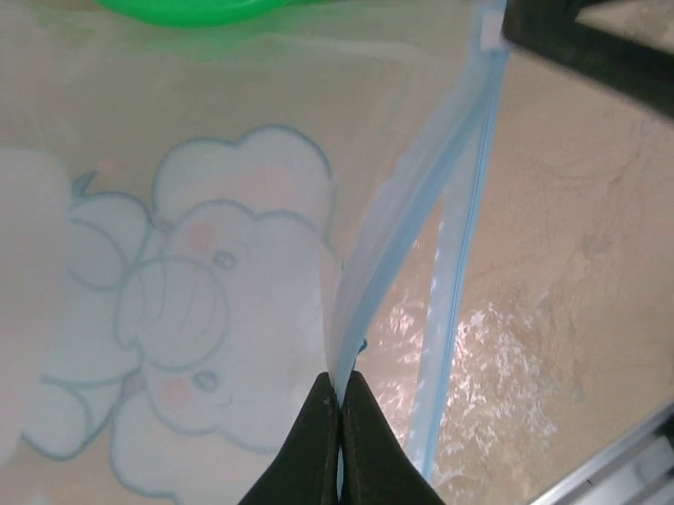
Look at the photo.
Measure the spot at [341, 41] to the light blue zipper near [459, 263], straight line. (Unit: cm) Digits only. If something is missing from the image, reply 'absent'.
15.8

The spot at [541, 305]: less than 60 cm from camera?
yes

